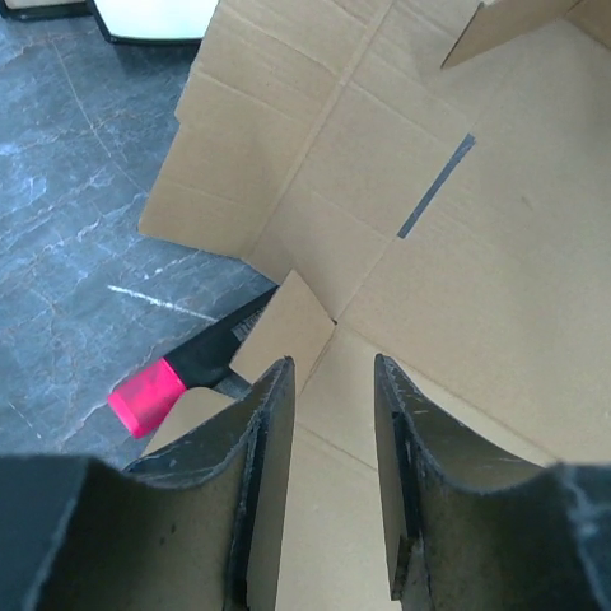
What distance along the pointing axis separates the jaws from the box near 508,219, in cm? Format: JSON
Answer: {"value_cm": 11}
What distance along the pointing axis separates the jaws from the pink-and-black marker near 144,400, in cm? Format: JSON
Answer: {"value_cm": 4}
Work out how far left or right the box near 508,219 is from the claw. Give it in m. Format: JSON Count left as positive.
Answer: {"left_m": -0.09}
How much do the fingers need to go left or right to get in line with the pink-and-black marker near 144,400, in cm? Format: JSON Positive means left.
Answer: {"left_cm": 9}
